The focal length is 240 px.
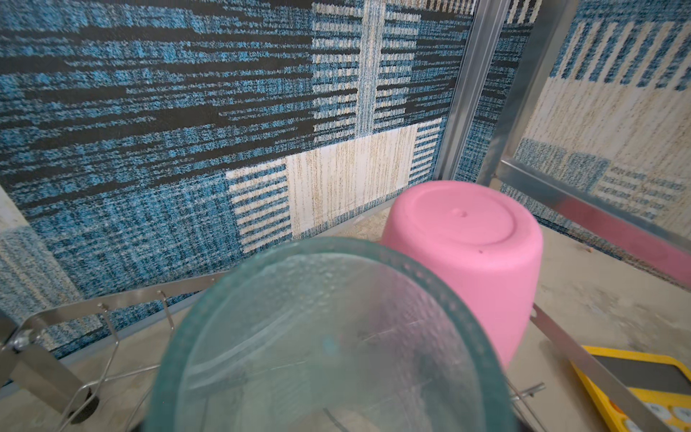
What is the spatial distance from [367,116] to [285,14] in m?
0.153

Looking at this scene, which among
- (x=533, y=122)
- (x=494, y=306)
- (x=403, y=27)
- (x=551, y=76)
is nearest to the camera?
(x=494, y=306)

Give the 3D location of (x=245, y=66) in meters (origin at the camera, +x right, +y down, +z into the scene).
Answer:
(-0.079, -0.122, 0.222)

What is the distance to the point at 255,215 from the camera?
0.955 feet

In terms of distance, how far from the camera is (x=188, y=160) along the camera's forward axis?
0.224 metres

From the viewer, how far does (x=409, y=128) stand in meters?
0.403

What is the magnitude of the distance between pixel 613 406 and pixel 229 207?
0.351 m

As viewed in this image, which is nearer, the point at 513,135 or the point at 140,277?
the point at 513,135

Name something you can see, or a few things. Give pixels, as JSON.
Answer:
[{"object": "inverted teal cup", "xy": [328, 336]}]

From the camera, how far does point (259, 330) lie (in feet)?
0.219

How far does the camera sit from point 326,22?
0.250m

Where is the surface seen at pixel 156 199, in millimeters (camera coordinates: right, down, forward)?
(-160, -8, 221)

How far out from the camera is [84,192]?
0.189 metres

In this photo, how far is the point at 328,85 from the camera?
282 mm

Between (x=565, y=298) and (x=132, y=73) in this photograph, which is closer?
(x=132, y=73)

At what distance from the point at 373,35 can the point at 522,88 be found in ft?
0.660

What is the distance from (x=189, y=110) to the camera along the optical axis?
8.23 inches

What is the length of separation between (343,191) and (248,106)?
0.180m
